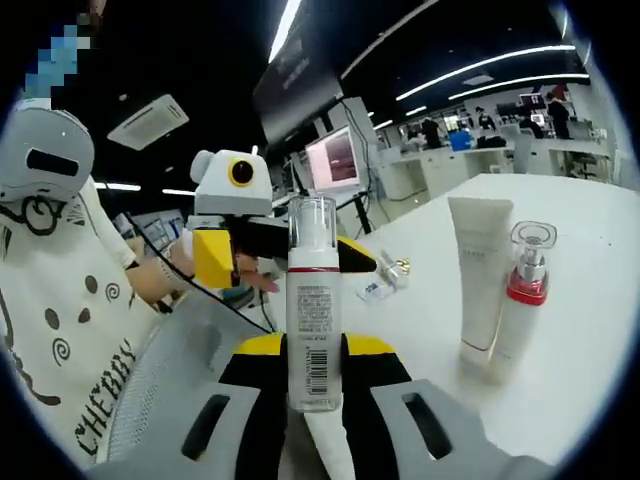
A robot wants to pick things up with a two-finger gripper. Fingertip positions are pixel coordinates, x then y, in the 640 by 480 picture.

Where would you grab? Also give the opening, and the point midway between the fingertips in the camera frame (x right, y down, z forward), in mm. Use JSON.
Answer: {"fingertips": [[374, 274], [408, 268]], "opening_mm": 74, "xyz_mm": [153, 64, 416]}

